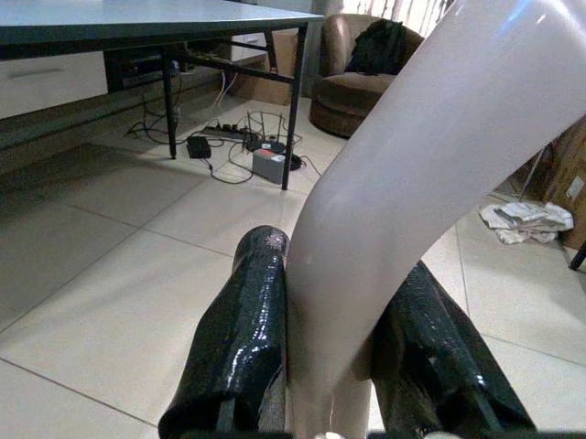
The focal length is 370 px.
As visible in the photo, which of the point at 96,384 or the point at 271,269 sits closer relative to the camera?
the point at 271,269

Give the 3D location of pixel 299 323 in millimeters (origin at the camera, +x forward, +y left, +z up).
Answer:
(69, -1, -20)

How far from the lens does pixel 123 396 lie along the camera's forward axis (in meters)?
0.711

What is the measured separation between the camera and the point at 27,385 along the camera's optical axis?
0.706m

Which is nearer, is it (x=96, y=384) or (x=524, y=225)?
(x=96, y=384)

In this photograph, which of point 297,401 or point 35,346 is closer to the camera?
point 297,401

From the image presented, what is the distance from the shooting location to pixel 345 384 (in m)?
0.072

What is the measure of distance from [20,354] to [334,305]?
3.065 ft

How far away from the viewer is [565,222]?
1.312 m

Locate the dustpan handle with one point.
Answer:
(430, 175)

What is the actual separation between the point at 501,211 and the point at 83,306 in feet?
4.704

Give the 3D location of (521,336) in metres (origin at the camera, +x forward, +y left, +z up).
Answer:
(0.950, -0.585, -0.308)

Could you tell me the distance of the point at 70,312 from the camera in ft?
2.785

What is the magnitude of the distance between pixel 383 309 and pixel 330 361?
0.048 feet

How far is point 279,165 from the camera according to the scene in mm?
1465

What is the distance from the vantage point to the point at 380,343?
6.5 cm

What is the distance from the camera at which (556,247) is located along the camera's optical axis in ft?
4.356

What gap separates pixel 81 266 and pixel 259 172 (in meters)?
0.768
